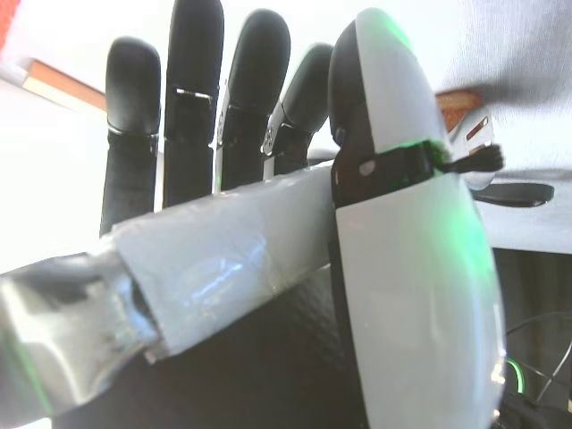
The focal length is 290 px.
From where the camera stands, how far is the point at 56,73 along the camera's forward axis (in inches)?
7.58

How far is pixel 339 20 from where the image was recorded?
125 mm
